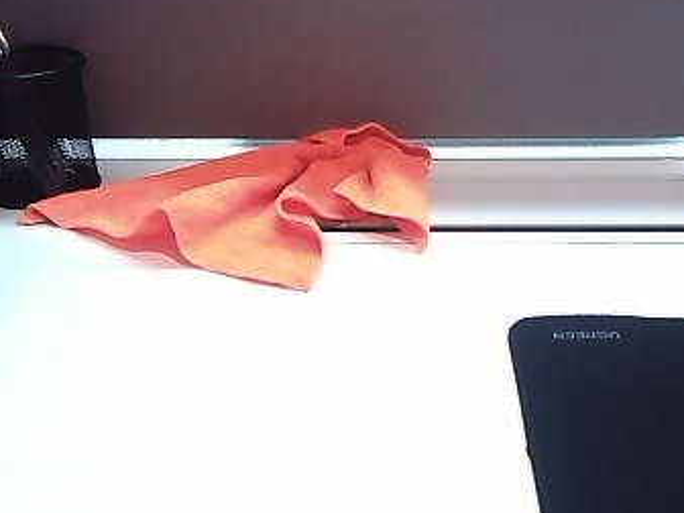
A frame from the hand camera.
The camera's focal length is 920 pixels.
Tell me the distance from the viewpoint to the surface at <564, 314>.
The depth of the surface at <564, 314> is 20.7in.
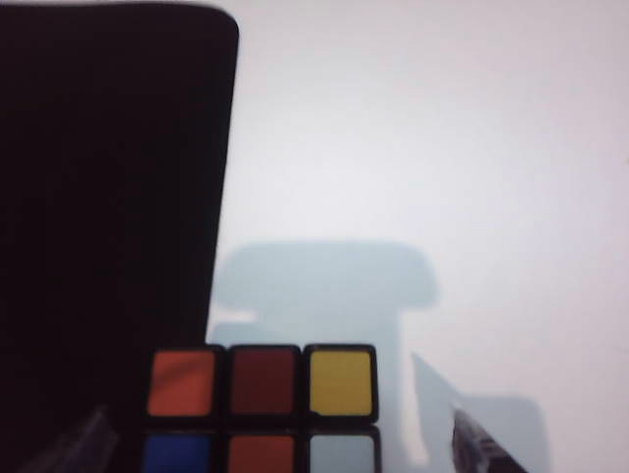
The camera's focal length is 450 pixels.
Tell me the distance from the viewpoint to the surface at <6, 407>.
The depth of the surface at <6, 407> is 6.4in.
